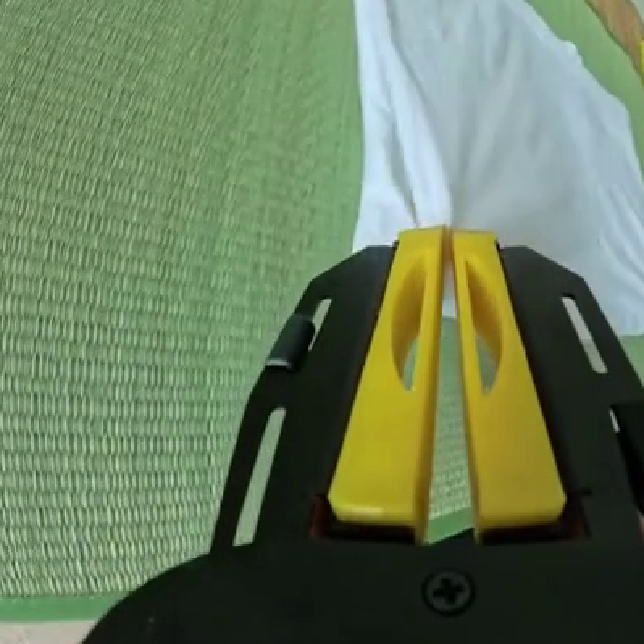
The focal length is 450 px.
Does the point at 70,439 fall at a range of less than 50 cm from the camera?
Answer: yes
Checking: how far is the point at 531,443 from my camera right now?
Answer: 6.9 cm
How far would I have to move to get from the point at 70,439 to the point at 152,446 in a straight line?
Answer: 3.8 cm
For the log: distance between the point at 504,118 and the point at 242,138?
Answer: 26.5 cm
Can you tell how far the point at 210,212 is from the camera?
Answer: 23.3 cm
Any idea how far the point at 210,212 is from the point at 531,443?
Answer: 20.3 cm
